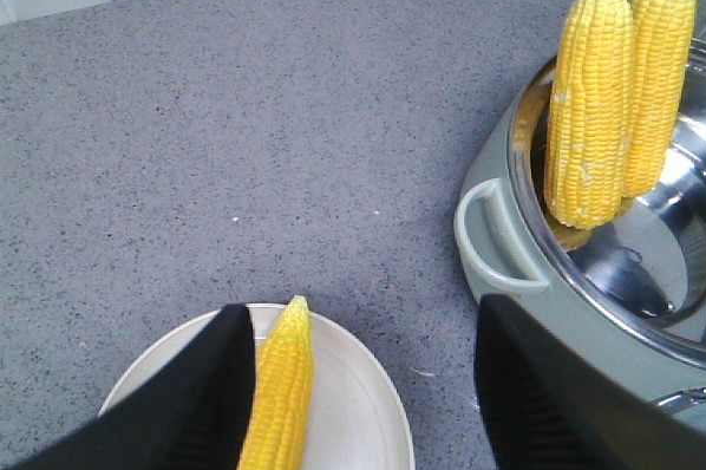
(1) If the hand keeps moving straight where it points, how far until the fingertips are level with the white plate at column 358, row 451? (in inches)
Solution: 7.2
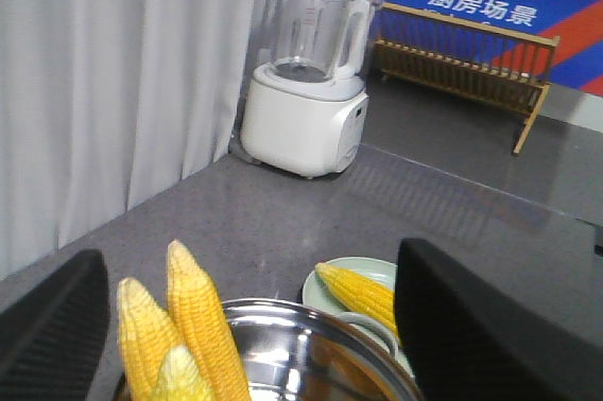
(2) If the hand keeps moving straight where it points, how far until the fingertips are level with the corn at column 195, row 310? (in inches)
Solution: 9.0
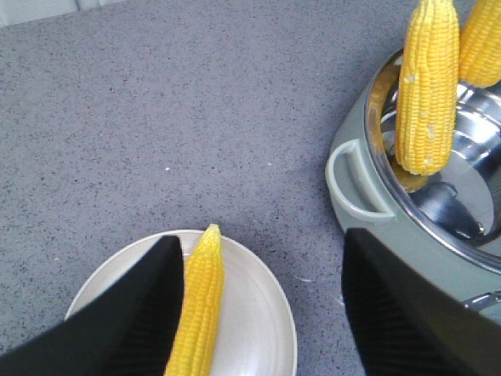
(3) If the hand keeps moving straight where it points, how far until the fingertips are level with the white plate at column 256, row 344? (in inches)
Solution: 7.1
